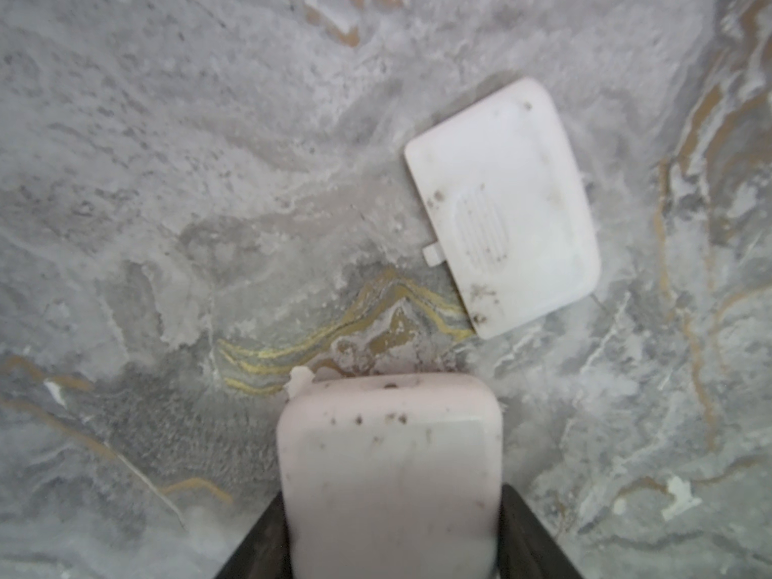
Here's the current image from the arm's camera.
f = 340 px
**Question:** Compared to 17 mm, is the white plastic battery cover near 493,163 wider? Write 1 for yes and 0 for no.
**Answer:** 1

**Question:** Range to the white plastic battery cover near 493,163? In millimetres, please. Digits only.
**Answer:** 76

